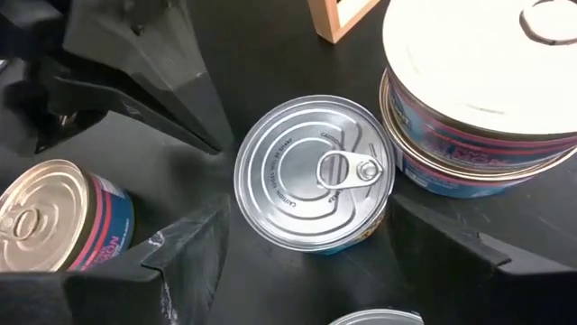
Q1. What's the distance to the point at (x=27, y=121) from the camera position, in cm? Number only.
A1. 14.7

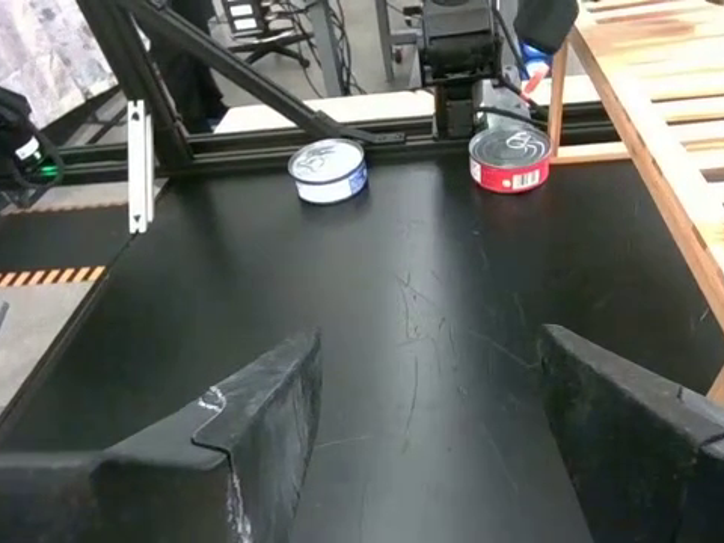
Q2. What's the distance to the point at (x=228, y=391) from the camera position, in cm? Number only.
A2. 7.4

